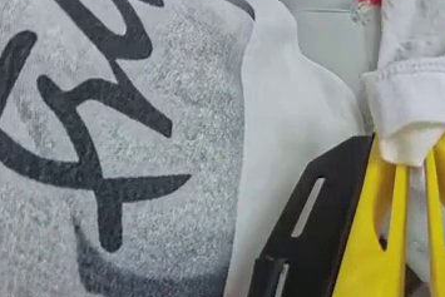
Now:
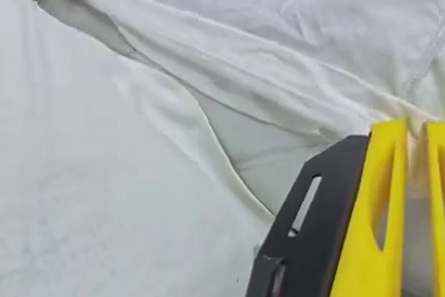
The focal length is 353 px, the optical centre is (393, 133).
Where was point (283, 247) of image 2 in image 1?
on the gripper
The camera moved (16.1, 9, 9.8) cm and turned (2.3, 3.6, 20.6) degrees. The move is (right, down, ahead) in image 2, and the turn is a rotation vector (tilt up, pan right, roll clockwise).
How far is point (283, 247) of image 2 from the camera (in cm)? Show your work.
Same point in image 1: it moves with the camera, so can't triangulate
Depth ≈ 7.6 cm
